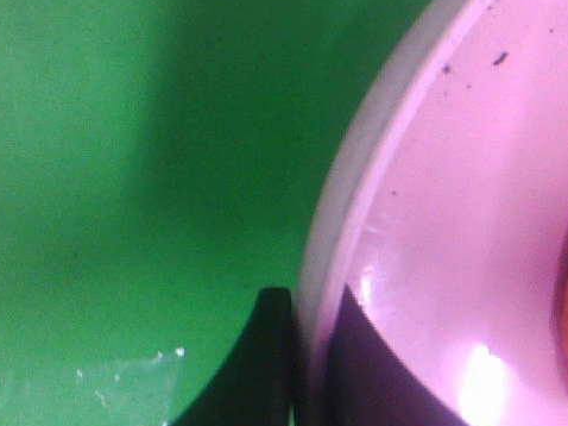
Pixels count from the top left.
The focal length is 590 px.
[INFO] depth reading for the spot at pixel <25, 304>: 133 mm
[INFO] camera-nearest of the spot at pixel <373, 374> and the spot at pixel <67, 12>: the spot at pixel <373, 374>
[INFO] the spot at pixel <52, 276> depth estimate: 133 mm
